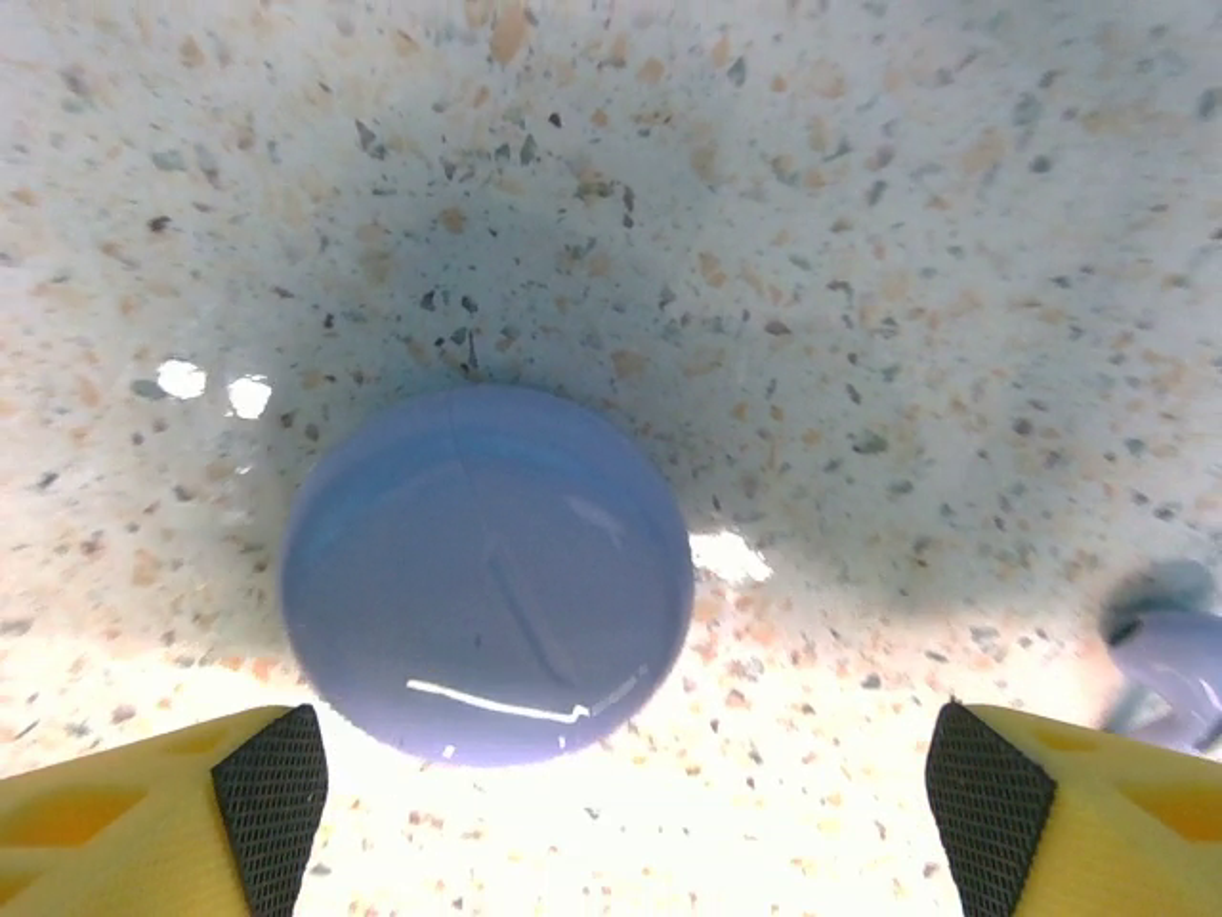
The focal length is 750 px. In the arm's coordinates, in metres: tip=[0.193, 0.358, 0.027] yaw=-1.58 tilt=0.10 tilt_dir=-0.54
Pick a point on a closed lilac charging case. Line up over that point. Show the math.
Closed lilac charging case: at (487, 575)
Where the gripper would land: (624, 739)
Gap right in the picture ≈ -0.015 m
Gap up in the picture ≈ 0.025 m
Picture right, in the arm's axes = (cos(yaw), sin(yaw)) = (cos(-1.58), sin(-1.58)) = (-0.009, -1.000)
Picture up, in the arm's axes = (-sin(yaw), cos(yaw)) = (1.000, -0.009)
Move = gap right * picture right + gap up * picture up = -0.015 * (-0.009, -1.000) + 0.025 * (1.000, -0.009) = (0.025, 0.015) m
Goal = tip + move = (0.193, 0.358) + (0.025, 0.015) = (0.218, 0.373) m
Length of the move = sqrt(0.025^2 + 0.015^2) = 0.029 m
Lined up before the move (within 0.02 m)? 0.029 >= 0.02, so no
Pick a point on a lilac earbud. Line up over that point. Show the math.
Lilac earbud: at (1173, 660)
Where the gripper would land: (624, 739)
Gap right in the picture ≈ 0.078 m
Gap up in the picture ≈ 0.003 m
Picture right, in the arm's axes = (cos(yaw), sin(yaw)) = (cos(-1.58), sin(-1.58)) = (-0.009, -1.000)
Picture up, in the arm's axes = (-sin(yaw), cos(yaw)) = (1.000, -0.009)
Move = gap right * picture right + gap up * picture up = 0.078 * (-0.009, -1.000) + 0.003 * (1.000, -0.009) = (0.002, -0.078) m
Goal = tip + move = (0.193, 0.358) + (0.002, -0.078) = (0.195, 0.280) m
Length of the move = sqrt(0.002^2 + (-0.078)^2) = 0.078 m
Lined up before the move (within 0.02 m)? 0.078 >= 0.02, so no
